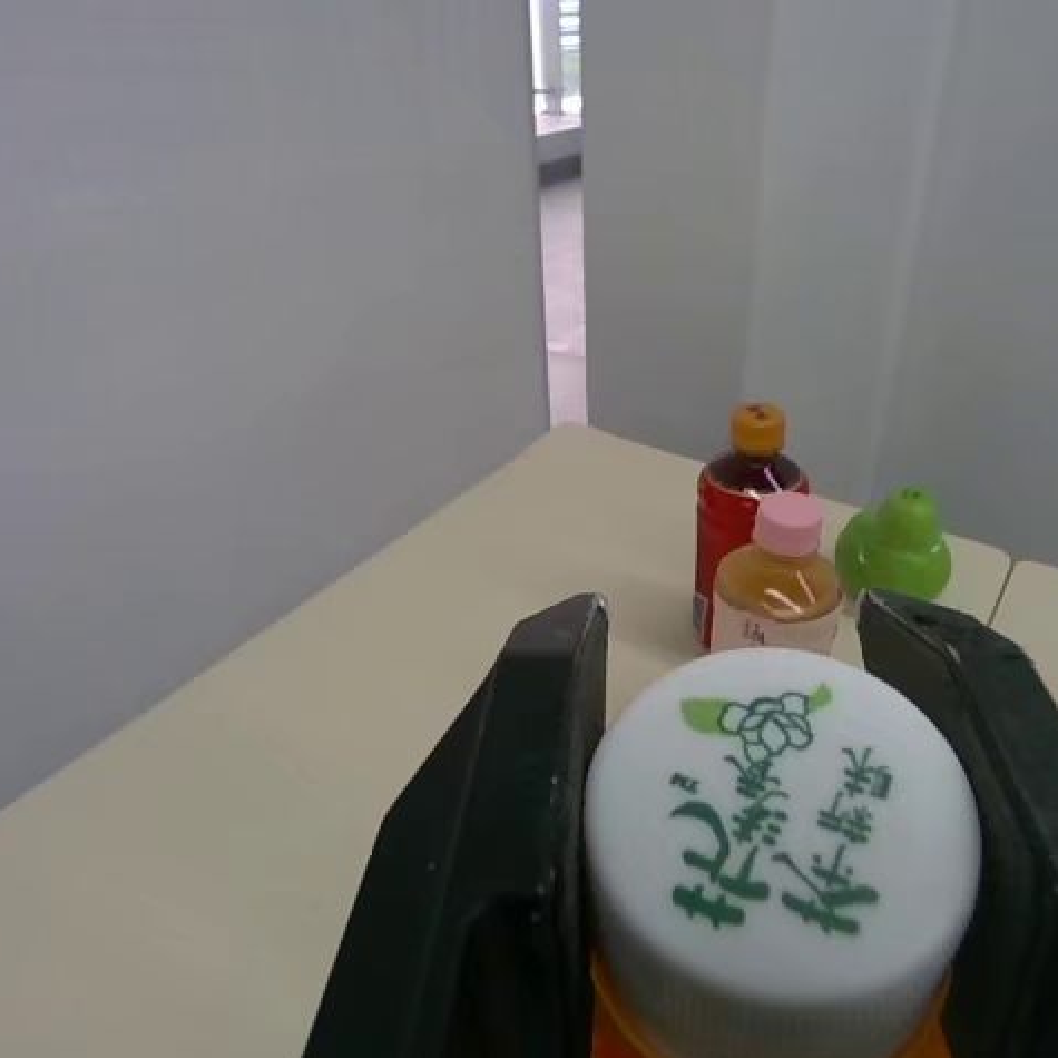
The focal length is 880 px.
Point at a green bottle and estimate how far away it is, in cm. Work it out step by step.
Pixel: (892, 546)
Endpoints: (838, 543), (945, 543)
Apparent size = 945 - 838 = 107 px
Actual size ≈ 6.3 cm
Depth = focal length * actual size / apparent size = 880 * 6.3 / 107 = 51.8 cm
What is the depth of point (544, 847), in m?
0.057
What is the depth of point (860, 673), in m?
0.076
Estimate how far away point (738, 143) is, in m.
0.738
